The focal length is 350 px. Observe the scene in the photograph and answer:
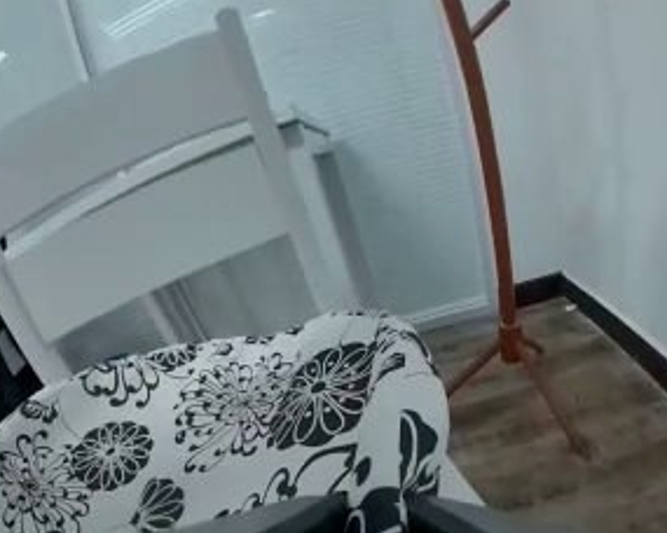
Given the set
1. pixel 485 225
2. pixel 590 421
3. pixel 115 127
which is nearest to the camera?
pixel 115 127

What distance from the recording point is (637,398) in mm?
677

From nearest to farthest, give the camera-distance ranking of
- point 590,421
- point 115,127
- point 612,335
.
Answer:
point 115,127 → point 590,421 → point 612,335

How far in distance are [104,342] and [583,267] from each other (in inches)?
70.36

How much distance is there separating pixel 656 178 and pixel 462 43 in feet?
1.658

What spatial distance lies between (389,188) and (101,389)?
974mm

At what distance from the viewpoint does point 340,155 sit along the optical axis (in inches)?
42.57

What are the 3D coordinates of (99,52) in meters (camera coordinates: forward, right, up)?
(0.992, -0.763, 0.706)

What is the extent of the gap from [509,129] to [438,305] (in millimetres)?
641

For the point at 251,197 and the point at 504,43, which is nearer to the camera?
the point at 251,197

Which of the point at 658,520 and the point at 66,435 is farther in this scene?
the point at 658,520

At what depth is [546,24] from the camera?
0.798m

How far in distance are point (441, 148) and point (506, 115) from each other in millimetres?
233

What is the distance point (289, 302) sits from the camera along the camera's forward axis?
1263 mm

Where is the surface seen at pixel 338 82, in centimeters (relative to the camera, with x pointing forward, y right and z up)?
(100.9, 0.5, 54.4)

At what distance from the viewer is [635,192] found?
0.656 metres

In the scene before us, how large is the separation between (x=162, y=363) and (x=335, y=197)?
85.7cm

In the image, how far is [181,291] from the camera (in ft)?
4.067

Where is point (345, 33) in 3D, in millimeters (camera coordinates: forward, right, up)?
(960, 20, 681)

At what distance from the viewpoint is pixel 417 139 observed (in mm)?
1048

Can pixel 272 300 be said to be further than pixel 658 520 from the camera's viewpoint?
Yes

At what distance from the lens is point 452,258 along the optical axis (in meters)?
1.168

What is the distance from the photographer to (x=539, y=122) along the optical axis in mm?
982
